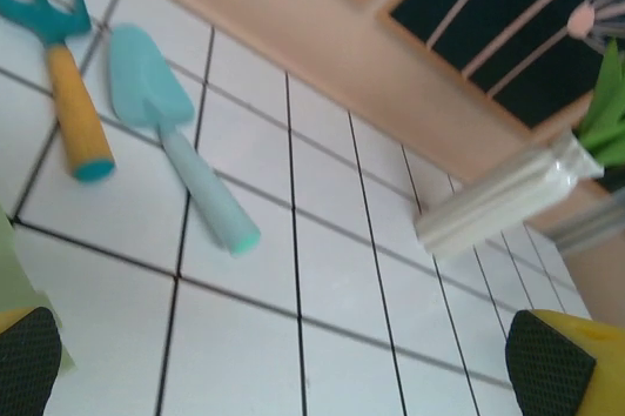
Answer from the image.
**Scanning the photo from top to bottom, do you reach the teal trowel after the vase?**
no

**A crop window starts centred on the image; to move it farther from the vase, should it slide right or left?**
left

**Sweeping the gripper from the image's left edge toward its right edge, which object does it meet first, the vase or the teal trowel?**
the teal trowel

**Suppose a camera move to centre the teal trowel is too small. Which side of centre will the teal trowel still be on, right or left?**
left

